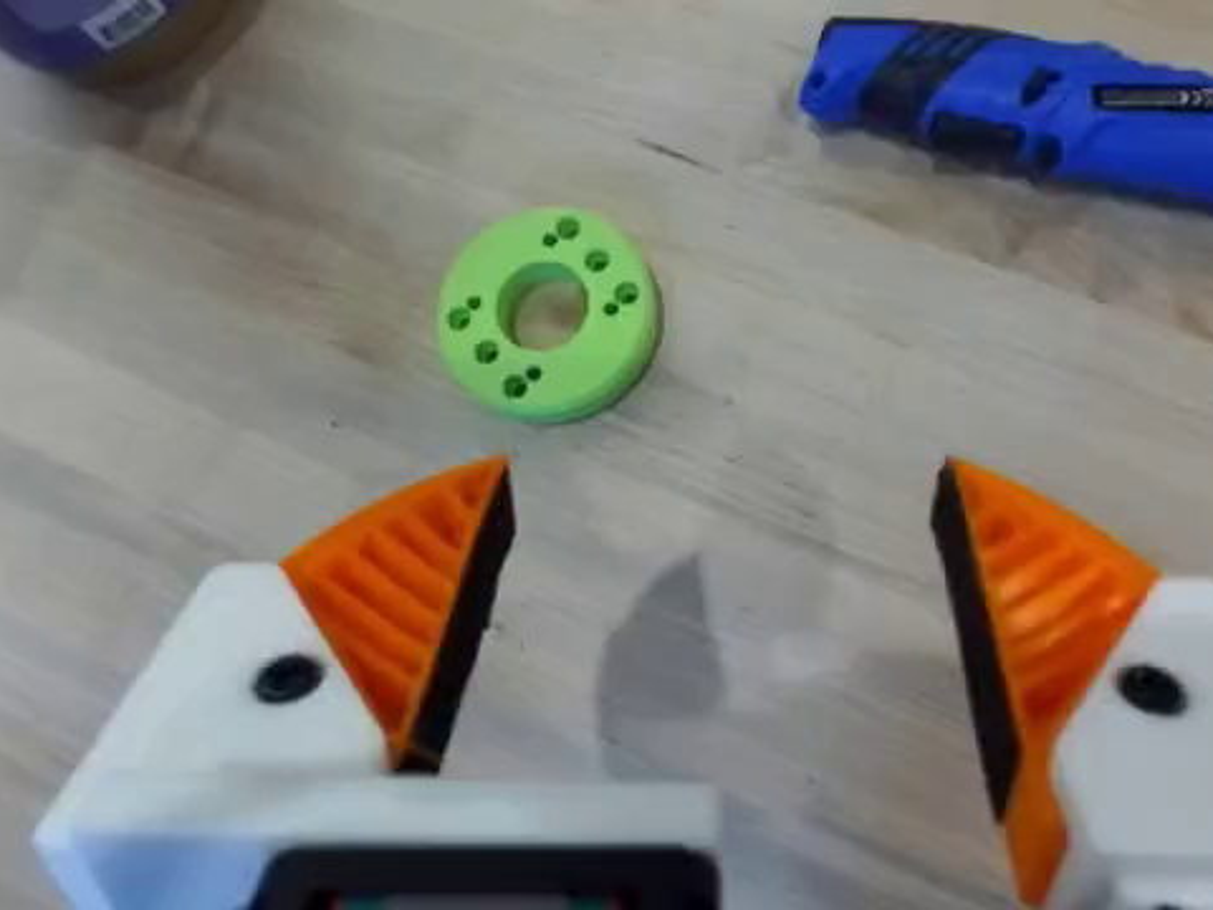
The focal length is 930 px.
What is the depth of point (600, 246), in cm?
37.6
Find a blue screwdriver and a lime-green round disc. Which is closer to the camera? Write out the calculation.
Blue screwdriver: pixel (1075, 115), depth ≈ 34.3 cm
Lime-green round disc: pixel (547, 309), depth ≈ 39.0 cm
Depths: 34.3 < 39.0
Closer: blue screwdriver
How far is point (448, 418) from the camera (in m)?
0.39
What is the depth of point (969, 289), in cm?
37.5
